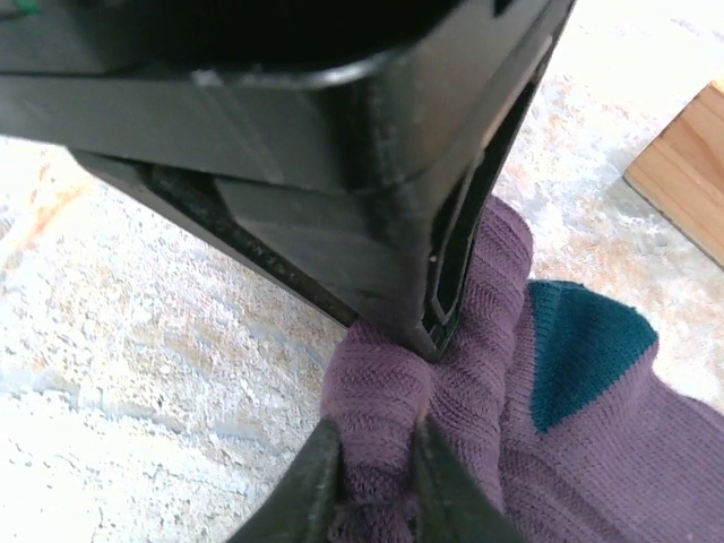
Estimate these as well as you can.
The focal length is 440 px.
Input: For the surface at (617, 146) and the surface at (103, 241), how much farther from the camera is the first?
(A) 81 millimeters (B) 163 millimeters
Output: A
Input: The surface at (556, 451) to the surface at (700, 282), how far?
(A) 115 millimeters (B) 82 millimeters (C) 59 millimeters (D) 161 millimeters
Output: A
Input: farther from camera: the surface at (65, 244) than the surface at (138, 428)?
(A) Yes (B) No
Output: A
Input: How far from the surface at (103, 241) is the surface at (617, 146)?
(A) 221 millimeters (B) 475 millimeters
Output: A
Input: What distance is there between the surface at (138, 428) and the surface at (330, 345)?
(A) 27 millimeters (B) 53 millimeters
Output: B
Input: Farther one, the surface at (700, 282) or the surface at (330, 345)?
(A) the surface at (700, 282) (B) the surface at (330, 345)
Output: A
